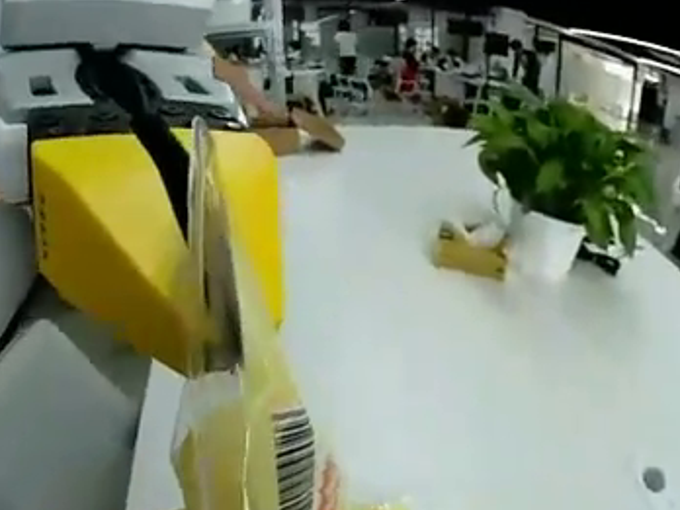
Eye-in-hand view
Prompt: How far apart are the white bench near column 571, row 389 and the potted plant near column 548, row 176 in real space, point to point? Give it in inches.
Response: 11.9 inches

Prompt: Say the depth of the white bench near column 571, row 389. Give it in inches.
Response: 18.7 inches

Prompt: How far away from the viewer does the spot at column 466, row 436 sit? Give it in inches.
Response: 16.2 inches

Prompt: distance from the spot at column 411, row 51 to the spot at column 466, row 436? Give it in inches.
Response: 236.1 inches

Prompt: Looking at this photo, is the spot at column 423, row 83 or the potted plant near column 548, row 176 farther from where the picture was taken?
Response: the spot at column 423, row 83

